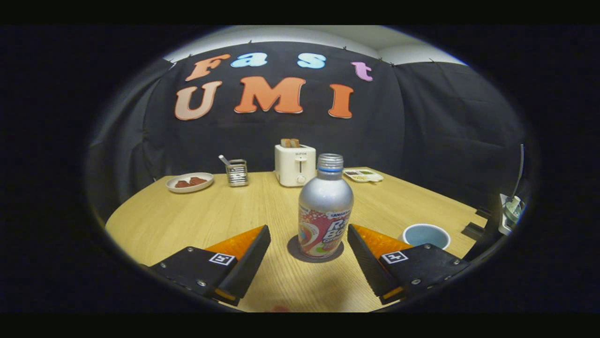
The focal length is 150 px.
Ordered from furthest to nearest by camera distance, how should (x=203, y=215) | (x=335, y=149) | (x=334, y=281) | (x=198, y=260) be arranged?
1. (x=335, y=149)
2. (x=203, y=215)
3. (x=334, y=281)
4. (x=198, y=260)

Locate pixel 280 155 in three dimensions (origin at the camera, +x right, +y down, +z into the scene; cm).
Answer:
(-8.3, -8.0, 52.7)

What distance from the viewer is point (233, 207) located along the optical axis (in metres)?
0.37

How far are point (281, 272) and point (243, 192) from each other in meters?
0.34

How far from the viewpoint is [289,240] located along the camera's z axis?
0.26 metres

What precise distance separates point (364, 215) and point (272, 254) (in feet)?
0.80

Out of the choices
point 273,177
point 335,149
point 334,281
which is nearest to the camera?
point 334,281

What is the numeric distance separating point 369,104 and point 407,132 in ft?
1.24

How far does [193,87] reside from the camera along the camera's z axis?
0.55 metres

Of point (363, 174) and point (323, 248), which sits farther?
point (363, 174)

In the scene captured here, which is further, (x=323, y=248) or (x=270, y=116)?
(x=270, y=116)

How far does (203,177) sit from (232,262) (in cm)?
60.6

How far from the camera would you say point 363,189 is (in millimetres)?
513

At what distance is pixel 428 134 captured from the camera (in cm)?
73.7

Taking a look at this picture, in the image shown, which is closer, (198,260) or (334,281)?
(198,260)

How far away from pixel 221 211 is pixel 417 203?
1.922 ft

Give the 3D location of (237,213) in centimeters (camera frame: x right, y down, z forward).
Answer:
(-16.1, 10.6, 34.0)

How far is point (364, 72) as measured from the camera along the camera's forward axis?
27.78 inches

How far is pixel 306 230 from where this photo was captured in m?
0.19

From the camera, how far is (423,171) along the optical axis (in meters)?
0.82

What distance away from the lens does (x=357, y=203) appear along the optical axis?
410 millimetres

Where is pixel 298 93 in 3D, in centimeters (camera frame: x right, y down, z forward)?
(-2.7, -49.4, 70.1)

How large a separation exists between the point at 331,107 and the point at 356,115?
16.8cm
